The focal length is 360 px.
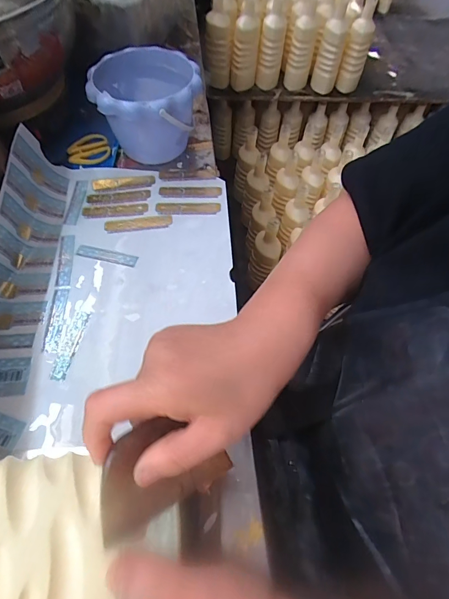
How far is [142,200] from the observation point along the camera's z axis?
0.525 meters

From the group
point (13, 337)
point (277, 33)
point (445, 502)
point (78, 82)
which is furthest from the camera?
point (277, 33)

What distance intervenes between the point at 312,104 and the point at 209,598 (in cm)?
140.0

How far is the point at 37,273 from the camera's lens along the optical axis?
456 millimetres

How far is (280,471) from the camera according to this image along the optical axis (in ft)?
1.246

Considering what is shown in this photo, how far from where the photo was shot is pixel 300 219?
1.001 metres

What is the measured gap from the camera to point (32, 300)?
435 millimetres

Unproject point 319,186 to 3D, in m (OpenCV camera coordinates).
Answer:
(0.302, -0.356, 1.135)

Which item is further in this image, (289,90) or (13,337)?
(289,90)

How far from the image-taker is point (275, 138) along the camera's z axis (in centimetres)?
138.0

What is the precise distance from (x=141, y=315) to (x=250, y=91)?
1.019m

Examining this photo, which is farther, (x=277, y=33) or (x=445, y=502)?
(x=277, y=33)

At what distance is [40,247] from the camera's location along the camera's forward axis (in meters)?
0.475

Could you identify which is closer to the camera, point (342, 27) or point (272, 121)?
point (342, 27)

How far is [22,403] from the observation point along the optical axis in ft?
1.229

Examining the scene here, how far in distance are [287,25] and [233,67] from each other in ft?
0.690

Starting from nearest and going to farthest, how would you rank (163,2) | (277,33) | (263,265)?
(163,2) → (263,265) → (277,33)

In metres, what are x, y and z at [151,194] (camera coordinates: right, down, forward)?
(-0.108, -0.156, 0.532)

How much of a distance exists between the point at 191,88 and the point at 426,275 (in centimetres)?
38.8

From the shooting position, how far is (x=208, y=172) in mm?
559

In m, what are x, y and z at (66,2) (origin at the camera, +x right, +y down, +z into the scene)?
(-0.202, -0.379, 0.458)

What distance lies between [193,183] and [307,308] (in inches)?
14.04

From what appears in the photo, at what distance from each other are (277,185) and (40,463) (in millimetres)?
1024
